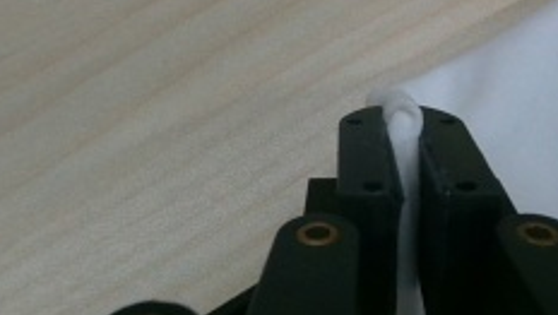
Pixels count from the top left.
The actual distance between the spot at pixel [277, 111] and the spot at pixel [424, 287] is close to 7.2cm.
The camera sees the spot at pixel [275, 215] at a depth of 14.0cm.
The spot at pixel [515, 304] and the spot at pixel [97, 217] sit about 10.7cm from each other.
